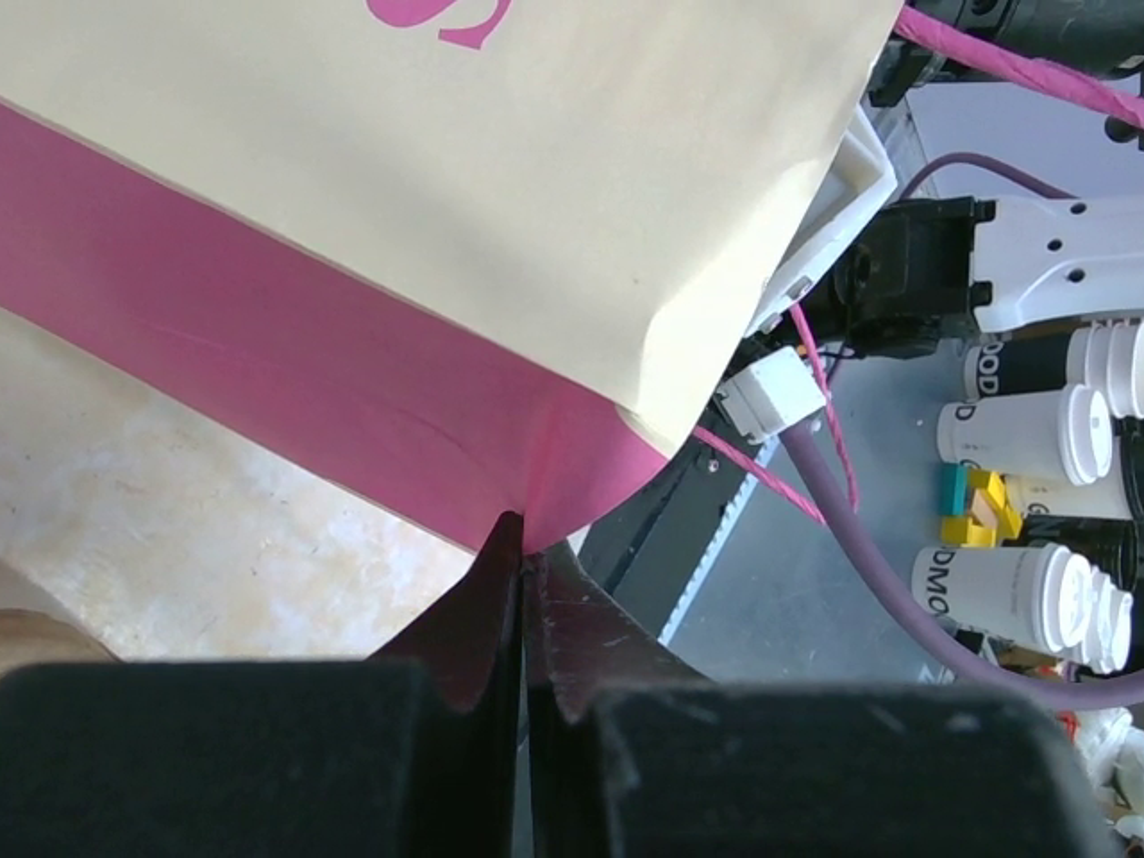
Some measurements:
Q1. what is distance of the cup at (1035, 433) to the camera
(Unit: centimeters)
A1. The cup at (1035, 433) sits about 67.8 centimeters away.

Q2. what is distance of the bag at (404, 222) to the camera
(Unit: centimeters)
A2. The bag at (404, 222) sits about 9.8 centimeters away.

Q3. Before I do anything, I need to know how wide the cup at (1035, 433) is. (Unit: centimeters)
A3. Roughly 7.5 centimeters.

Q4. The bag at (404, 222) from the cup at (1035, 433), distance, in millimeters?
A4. Best guess: 745 millimeters.

